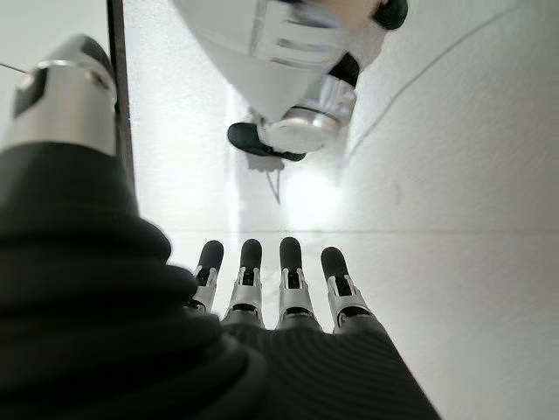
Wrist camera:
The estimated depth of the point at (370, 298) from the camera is 58.5 centimetres.
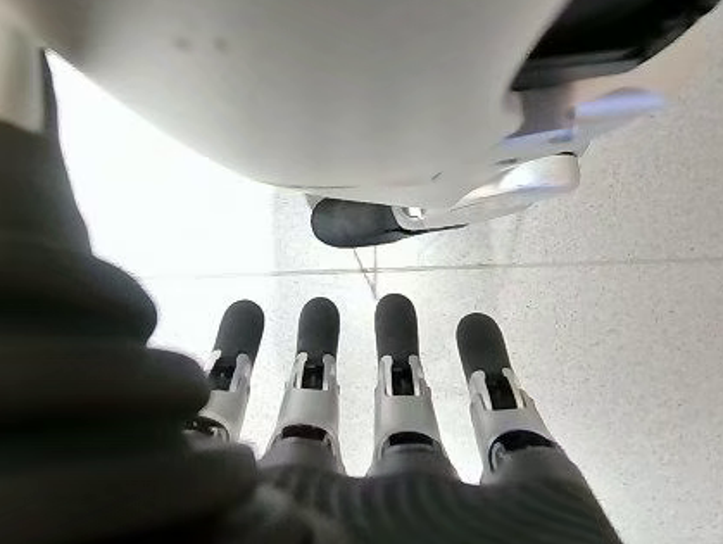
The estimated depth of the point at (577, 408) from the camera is 58.9 centimetres.
